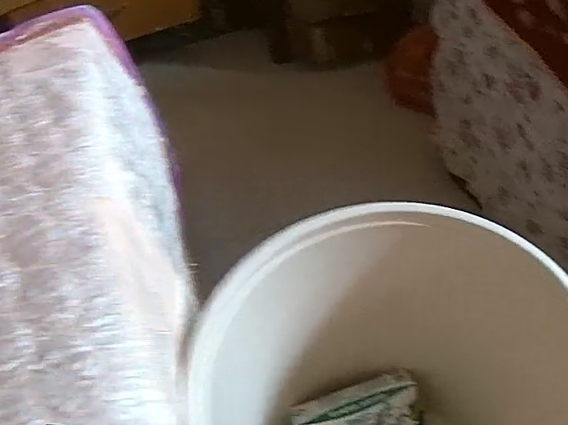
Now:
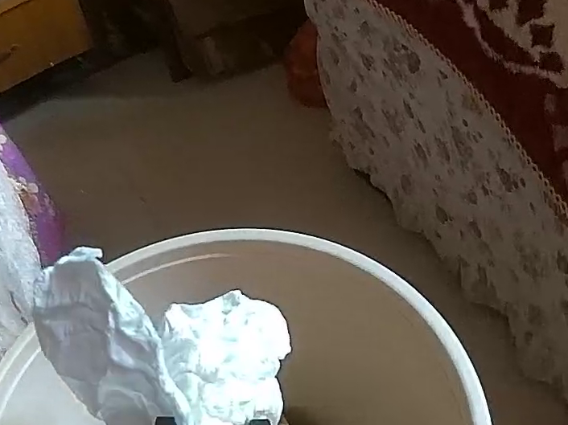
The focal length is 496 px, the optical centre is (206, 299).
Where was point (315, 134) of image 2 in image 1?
[413, 136]
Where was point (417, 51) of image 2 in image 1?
[540, 82]
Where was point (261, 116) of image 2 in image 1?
[362, 111]
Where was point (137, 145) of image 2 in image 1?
[240, 118]
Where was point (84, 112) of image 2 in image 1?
[184, 79]
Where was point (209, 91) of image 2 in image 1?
[311, 78]
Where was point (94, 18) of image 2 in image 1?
out of view
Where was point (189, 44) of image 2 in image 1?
[298, 31]
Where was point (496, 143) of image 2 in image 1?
out of view
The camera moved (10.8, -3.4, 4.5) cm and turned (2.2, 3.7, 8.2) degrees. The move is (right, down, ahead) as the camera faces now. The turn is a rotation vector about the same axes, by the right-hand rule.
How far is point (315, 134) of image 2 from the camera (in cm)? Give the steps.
Same point in image 1: (413, 136)
Lens distortion: too large to triangulate
Depth by eye ≈ 95.1 cm
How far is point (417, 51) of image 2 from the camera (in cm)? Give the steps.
Same point in image 1: (540, 82)
Lens distortion: too large to triangulate
Depth by eye ≈ 44.1 cm
